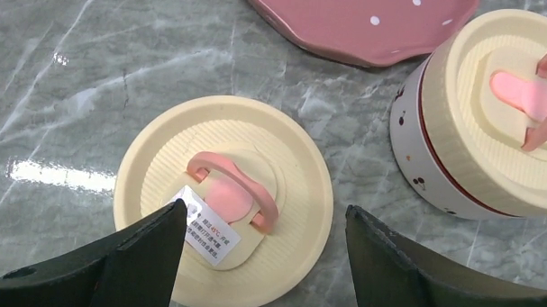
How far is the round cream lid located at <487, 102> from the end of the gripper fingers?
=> roughly 0.129 meters
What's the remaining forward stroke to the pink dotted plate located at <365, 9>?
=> roughly 0.161 meters
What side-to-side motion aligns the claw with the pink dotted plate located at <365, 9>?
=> right by 0.064 meters
